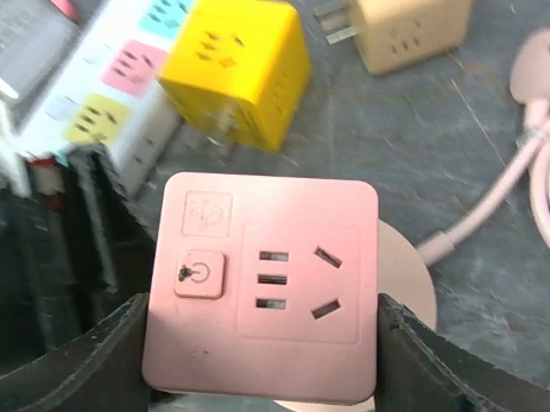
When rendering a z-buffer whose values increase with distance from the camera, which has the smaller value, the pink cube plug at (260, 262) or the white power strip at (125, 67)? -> the pink cube plug
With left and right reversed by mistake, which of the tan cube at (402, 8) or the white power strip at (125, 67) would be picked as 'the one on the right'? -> the white power strip
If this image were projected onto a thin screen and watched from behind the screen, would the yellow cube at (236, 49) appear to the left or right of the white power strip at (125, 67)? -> left
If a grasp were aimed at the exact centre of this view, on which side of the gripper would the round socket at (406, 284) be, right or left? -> right
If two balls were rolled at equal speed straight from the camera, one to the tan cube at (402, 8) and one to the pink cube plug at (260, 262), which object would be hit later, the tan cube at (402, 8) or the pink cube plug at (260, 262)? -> the tan cube
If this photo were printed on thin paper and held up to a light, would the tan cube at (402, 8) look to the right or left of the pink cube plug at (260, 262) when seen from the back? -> left
